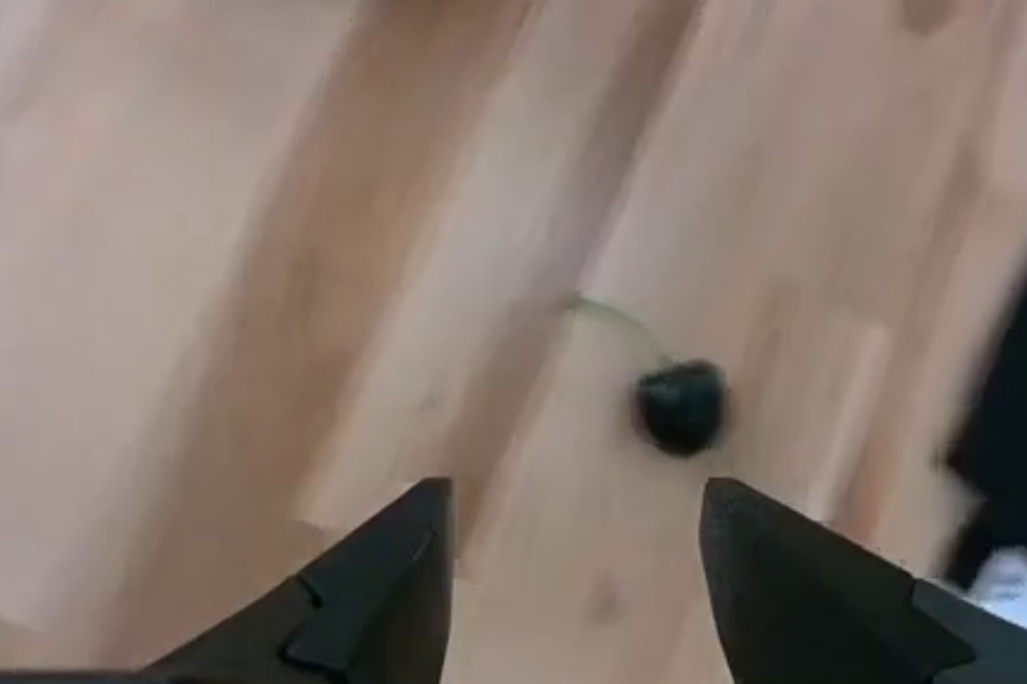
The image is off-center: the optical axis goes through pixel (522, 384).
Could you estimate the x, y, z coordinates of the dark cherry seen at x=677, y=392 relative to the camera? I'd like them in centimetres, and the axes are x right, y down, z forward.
(4.0, 0.2, 20.1)
